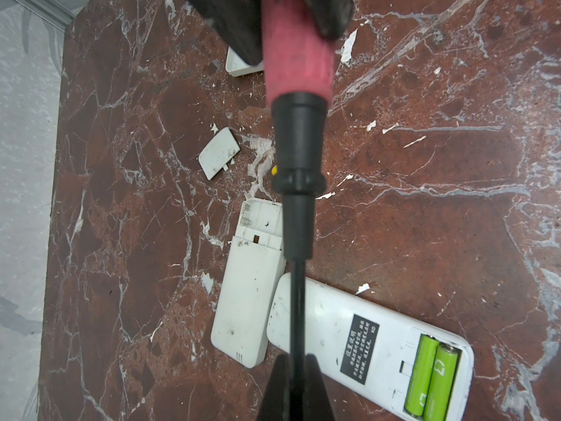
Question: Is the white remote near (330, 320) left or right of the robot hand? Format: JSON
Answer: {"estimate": "right"}

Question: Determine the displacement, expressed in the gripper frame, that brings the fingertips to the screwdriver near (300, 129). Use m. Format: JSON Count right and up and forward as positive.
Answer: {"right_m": 0.001, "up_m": 0.079, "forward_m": 0.010}

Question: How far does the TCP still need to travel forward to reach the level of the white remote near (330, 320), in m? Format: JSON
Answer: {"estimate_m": 0.069}

